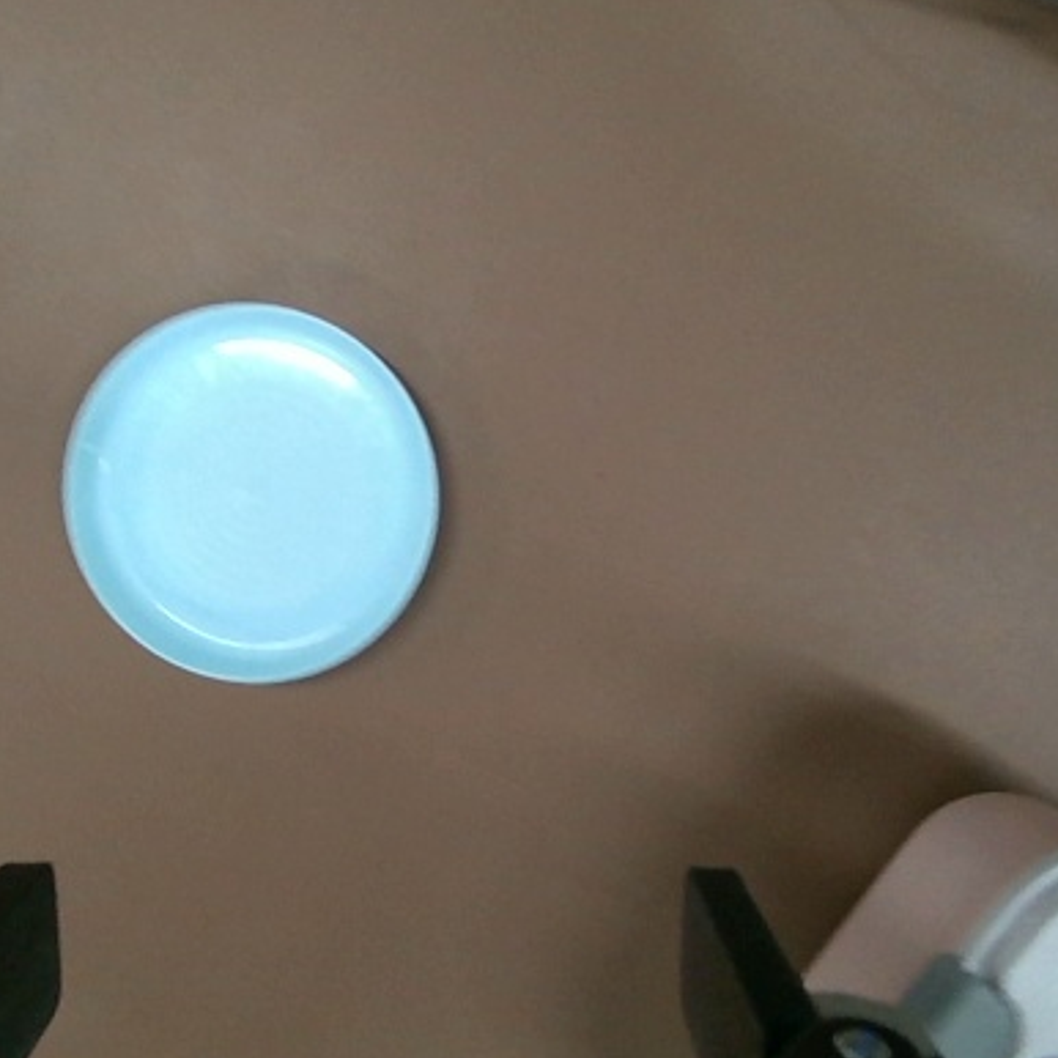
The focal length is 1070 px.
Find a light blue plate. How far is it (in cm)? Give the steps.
Pixel: (248, 472)
Edge pixels: (250, 305), (250, 681)
Span in pixels = 681 - 305 = 376 px
Actual span: about 18.6 cm
Depth = focal length * actual span / span in pixels = 1070 * 18.6 / 376 = 52.9 cm
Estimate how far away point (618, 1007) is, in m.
0.541
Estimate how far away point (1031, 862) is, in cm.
39.9
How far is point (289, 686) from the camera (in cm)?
54.5
